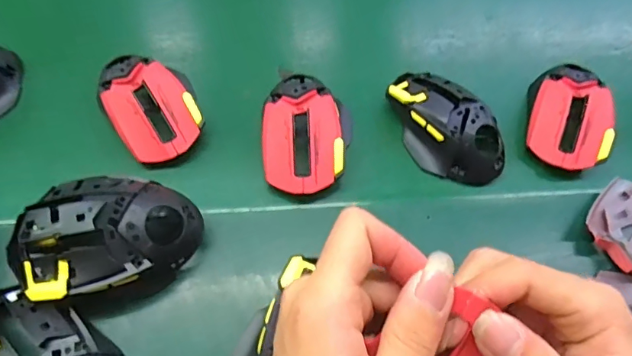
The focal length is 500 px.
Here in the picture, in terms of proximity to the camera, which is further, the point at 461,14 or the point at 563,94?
the point at 461,14

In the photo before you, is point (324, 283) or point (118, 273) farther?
point (118, 273)

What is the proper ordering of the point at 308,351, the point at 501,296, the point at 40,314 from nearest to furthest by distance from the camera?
1. the point at 308,351
2. the point at 501,296
3. the point at 40,314

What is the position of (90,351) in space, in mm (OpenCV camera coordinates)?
(-138, 106, 303)

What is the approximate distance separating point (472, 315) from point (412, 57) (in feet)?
3.674

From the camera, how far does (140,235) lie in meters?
0.313

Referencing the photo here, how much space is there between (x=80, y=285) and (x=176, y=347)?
0.242 feet

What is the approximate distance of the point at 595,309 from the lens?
0.211 meters

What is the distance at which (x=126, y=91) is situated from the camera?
1.286 feet

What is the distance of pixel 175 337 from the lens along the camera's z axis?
1.094 feet

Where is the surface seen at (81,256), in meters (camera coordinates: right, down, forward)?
(-0.148, 0.049, 0.313)

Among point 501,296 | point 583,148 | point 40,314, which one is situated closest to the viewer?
point 501,296

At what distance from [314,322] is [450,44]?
3.685 ft

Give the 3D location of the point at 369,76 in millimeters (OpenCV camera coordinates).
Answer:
(142, -267, 1310)

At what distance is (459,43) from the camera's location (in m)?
1.188

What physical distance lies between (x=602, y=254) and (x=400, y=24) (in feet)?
3.135

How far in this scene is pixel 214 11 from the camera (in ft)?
4.062

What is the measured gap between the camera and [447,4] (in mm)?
1151

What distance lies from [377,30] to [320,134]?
3.091ft

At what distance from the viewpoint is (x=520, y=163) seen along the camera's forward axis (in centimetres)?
42.1

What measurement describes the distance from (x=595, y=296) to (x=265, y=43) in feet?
3.813

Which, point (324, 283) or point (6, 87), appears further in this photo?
point (6, 87)

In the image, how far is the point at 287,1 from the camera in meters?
1.244
